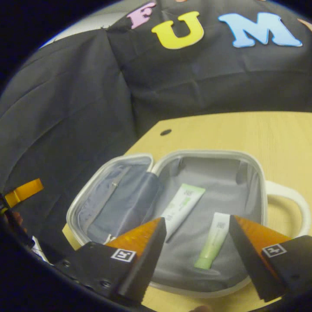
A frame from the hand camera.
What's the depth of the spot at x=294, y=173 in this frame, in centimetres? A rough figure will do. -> roughly 17 centimetres
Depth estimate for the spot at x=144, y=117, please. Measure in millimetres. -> roughly 996 millimetres
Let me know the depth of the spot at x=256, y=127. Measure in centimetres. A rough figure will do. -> roughly 36 centimetres
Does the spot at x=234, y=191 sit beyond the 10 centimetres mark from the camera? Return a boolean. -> true
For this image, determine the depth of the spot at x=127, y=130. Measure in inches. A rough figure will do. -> roughly 40 inches
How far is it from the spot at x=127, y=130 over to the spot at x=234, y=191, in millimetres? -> roughly 922 millimetres
